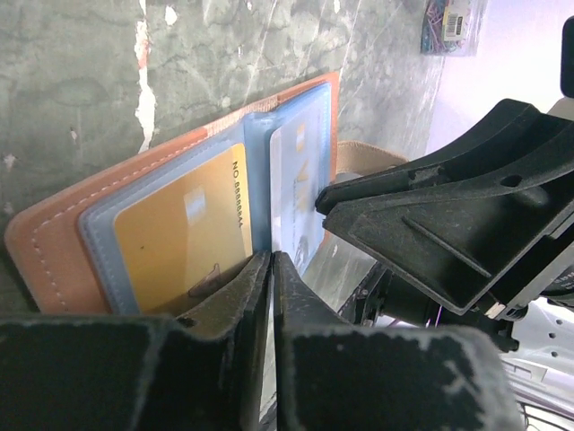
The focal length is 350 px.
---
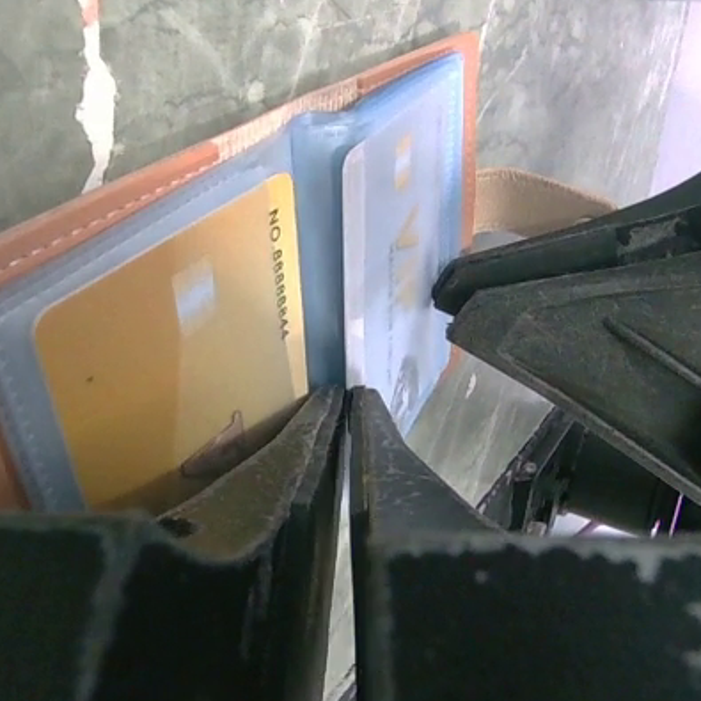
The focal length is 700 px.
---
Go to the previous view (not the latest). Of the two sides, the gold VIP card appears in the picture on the left.
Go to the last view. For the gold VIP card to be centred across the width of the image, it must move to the right.
